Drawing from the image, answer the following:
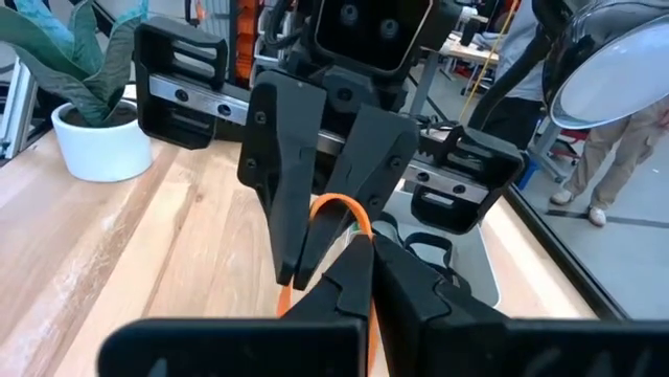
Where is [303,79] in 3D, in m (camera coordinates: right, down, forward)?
(-0.015, -0.051, 0.153)

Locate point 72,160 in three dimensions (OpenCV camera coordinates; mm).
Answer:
(-321, -37, 406)

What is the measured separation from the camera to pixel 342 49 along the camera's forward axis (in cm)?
15.8

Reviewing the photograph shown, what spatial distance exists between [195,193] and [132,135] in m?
0.102

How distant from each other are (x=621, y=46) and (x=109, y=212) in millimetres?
515

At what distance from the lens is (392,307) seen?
0.258 feet

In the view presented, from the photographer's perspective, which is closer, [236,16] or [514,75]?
[514,75]

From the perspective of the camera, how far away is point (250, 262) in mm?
365

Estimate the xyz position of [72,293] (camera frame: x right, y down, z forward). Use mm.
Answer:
(-236, 92, 299)

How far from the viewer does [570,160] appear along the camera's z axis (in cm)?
291.2

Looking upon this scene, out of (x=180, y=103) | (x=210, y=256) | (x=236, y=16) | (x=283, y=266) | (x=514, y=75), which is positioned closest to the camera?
(x=283, y=266)

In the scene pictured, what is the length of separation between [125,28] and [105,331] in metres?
0.279

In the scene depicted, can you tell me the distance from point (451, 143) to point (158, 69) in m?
0.141

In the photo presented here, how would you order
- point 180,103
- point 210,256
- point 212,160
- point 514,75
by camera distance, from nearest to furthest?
point 180,103 < point 210,256 < point 514,75 < point 212,160

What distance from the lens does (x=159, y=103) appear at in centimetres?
16.4

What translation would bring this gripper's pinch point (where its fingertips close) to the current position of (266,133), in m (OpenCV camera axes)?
(-0.041, -0.044, 0.039)

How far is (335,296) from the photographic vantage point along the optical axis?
65mm

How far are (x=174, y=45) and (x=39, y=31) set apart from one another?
271mm

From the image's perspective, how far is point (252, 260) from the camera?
36.8cm

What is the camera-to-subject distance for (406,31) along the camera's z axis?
0.149m

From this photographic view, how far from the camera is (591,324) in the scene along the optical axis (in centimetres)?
3.5

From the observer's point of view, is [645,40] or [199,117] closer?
[199,117]

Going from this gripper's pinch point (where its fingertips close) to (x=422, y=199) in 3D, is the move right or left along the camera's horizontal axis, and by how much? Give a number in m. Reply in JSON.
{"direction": "right", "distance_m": 0.038}

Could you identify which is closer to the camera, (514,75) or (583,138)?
(514,75)

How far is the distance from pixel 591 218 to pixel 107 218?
2.699 metres

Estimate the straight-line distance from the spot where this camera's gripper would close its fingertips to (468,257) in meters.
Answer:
0.287

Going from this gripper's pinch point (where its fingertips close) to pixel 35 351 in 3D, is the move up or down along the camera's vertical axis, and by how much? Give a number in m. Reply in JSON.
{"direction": "down", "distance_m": 0.104}
